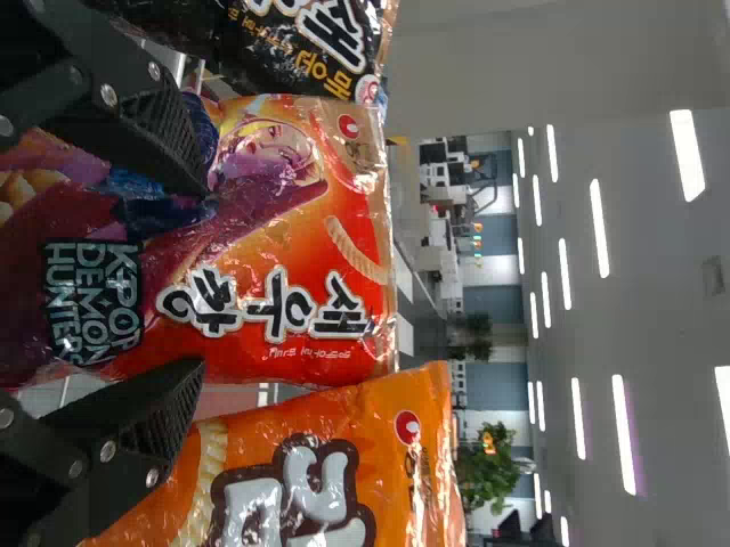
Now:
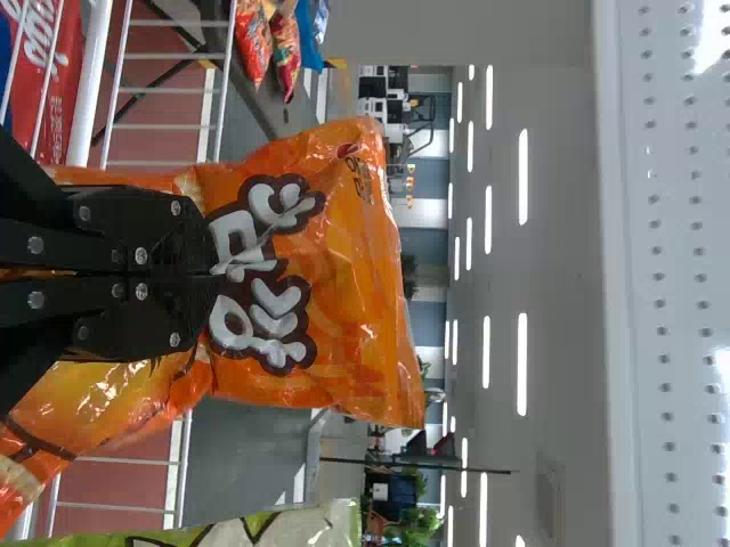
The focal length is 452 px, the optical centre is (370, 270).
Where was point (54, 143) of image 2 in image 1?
hidden
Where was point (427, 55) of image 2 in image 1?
[487, 122]
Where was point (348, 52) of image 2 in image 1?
[408, 129]
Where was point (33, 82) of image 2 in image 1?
hidden
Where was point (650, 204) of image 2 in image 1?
out of view
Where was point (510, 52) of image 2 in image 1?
[575, 110]
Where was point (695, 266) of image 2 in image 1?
out of view
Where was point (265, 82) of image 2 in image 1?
hidden
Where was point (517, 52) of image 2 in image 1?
[582, 109]
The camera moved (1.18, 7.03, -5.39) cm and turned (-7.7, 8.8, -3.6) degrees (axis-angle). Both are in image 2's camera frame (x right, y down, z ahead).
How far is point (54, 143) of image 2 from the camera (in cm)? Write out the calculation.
Match in image 1: hidden, so can't triangulate
Depth ≈ 30.1 cm
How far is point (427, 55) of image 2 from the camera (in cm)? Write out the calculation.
Match in image 1: (487, 122)
Lens distortion: small
With the camera's turn undone = (487, 122) rotated by (7.7, -8.8, 3.6) degrees = (430, 63)
Parallax in y = 63 − 55 = 8 px, too small to triangulate
Depth ≈ 211.6 cm
